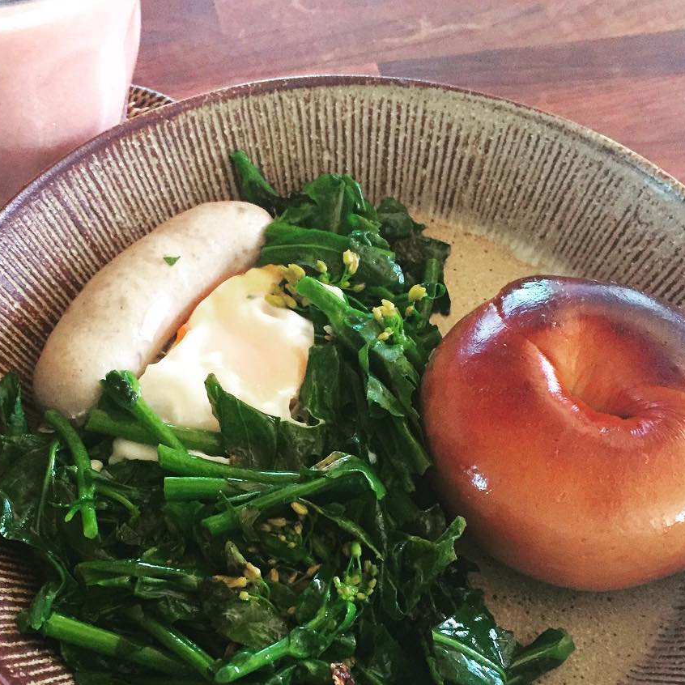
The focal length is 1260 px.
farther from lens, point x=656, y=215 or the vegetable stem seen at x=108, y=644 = Point x=656, y=215
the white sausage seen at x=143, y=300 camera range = 38 cm
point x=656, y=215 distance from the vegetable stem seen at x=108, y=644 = 22 cm
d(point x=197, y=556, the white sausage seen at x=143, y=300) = 8 cm
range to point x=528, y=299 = 38 cm
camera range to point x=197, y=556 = 35 cm
